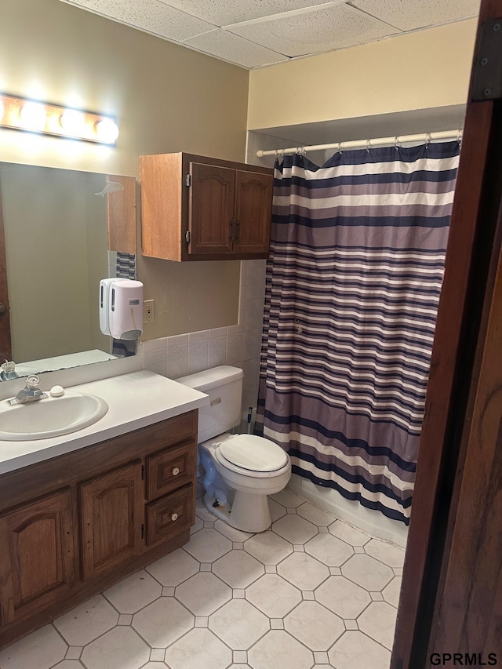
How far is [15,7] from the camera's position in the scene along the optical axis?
178cm

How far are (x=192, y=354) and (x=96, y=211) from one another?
0.96m

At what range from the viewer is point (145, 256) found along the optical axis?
2396 millimetres

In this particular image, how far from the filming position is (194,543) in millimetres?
2416

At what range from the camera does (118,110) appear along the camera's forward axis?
2.18 meters

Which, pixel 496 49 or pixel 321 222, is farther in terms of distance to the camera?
pixel 321 222

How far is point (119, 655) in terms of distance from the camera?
5.89 ft

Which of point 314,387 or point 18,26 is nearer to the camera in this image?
point 18,26

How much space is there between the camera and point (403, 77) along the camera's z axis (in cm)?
210

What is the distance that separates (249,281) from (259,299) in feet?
0.53

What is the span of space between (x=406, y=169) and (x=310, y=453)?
5.37 feet

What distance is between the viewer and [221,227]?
234 centimetres

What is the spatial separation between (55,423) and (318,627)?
1405mm

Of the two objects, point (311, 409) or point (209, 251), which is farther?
point (311, 409)

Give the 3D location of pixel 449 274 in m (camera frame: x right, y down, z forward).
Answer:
(0.26, -0.08, 0.60)

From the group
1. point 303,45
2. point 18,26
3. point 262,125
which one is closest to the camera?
point 18,26

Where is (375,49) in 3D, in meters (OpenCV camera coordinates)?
(0.57, -1.31, 2.16)

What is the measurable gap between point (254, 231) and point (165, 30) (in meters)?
1.01

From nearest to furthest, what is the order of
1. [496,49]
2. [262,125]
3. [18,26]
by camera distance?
[496,49] → [18,26] → [262,125]

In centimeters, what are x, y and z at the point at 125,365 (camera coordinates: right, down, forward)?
(-65, 16, 243)

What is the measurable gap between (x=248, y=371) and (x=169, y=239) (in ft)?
3.86

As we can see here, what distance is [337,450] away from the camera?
104 inches

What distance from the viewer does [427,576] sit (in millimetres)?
685
